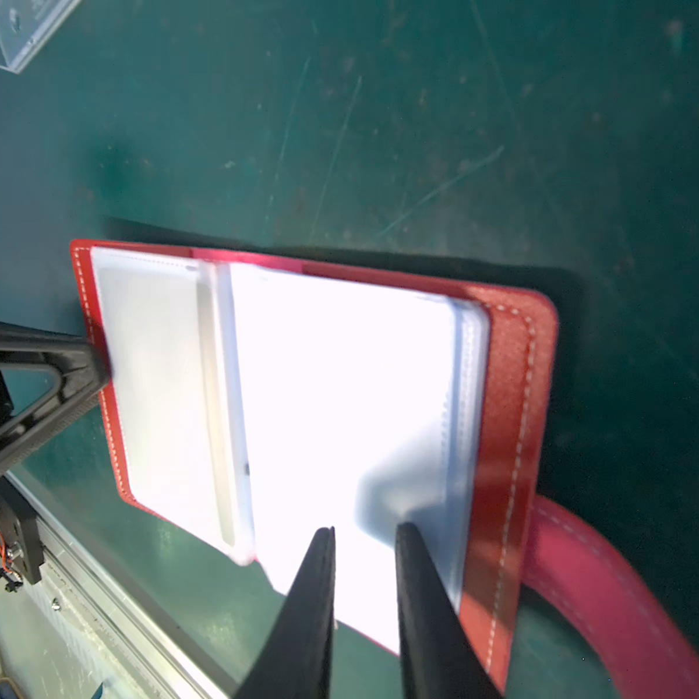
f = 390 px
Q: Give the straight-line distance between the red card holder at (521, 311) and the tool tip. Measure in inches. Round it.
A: That's about 3 inches.
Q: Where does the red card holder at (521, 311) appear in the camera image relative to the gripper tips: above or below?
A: In the camera image, the red card holder at (521, 311) is above the gripper tips.
